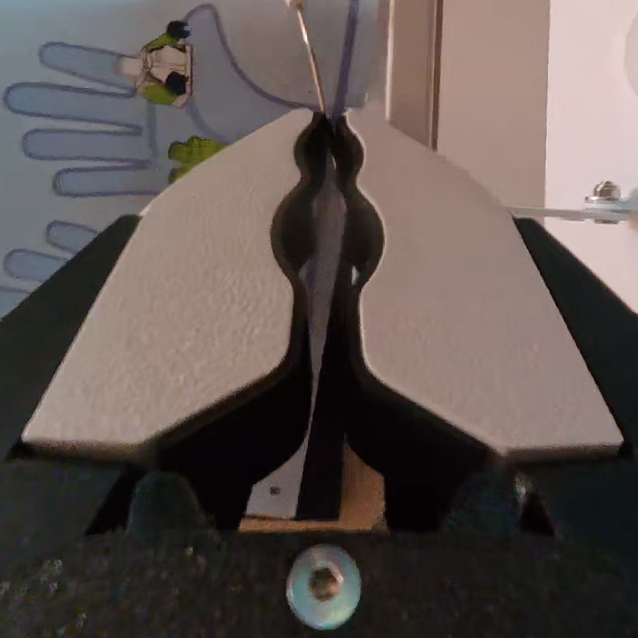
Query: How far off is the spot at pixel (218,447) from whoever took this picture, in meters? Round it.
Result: about 0.07 m
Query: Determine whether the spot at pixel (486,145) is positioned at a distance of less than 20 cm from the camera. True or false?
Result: false
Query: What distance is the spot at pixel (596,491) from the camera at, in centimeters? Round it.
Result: about 7 cm
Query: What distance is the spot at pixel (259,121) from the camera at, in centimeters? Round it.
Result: about 13 cm
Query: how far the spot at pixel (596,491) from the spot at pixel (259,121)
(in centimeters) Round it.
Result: about 10 cm
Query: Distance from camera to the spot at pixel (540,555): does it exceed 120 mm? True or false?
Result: false
